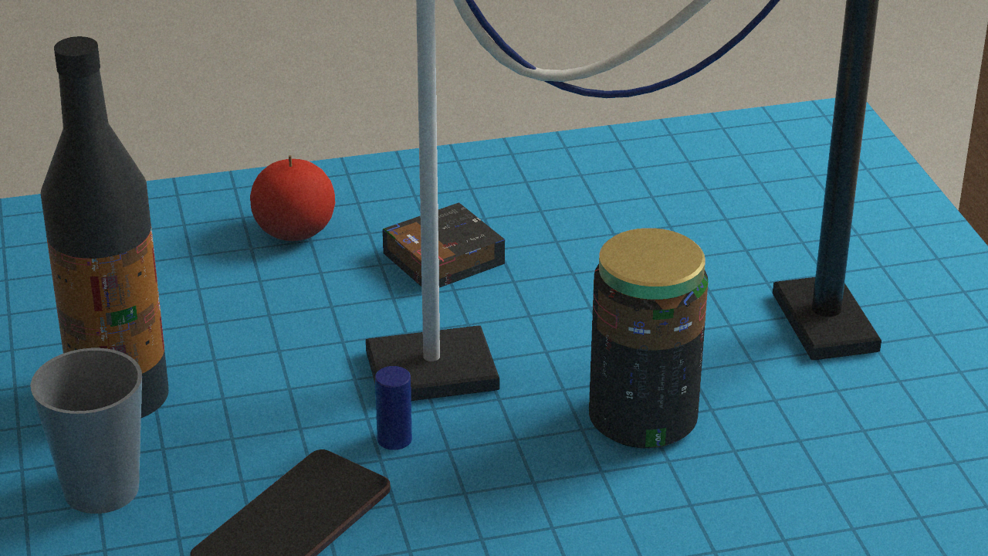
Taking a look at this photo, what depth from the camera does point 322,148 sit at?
3.745m

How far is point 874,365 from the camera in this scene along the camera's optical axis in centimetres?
158.4

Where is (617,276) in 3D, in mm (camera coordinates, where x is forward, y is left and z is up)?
(1420, -88, 1)

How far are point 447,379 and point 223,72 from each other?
8.378 ft

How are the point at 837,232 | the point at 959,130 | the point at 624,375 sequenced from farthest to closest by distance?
the point at 959,130 > the point at 837,232 > the point at 624,375

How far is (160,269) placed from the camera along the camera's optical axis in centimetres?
169.5

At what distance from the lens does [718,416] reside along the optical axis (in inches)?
60.15

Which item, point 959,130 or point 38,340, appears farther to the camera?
point 959,130

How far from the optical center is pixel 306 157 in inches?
146.41

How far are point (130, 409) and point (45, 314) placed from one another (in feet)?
0.920

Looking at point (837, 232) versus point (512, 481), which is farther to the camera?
point (837, 232)

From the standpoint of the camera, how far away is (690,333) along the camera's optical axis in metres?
1.442

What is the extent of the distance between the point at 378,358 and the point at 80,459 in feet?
0.880

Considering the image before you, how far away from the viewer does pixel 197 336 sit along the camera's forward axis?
1.614 metres

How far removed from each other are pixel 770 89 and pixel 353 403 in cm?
253.6

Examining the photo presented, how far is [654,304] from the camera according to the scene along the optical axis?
141.9 cm

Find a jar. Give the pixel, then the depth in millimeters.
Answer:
(647, 337), 1432 millimeters

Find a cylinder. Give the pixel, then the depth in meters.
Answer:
[394, 408], 1.470 meters

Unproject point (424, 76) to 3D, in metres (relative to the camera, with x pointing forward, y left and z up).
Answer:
(1.421, 0.049, 0.144)
